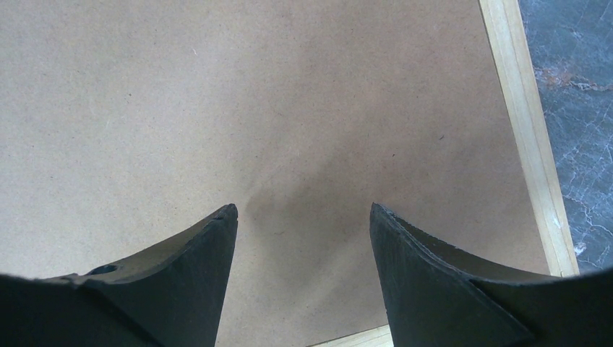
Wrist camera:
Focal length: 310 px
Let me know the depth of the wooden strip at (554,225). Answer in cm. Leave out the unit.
16.8

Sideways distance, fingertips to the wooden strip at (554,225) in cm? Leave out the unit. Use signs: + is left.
-13.7

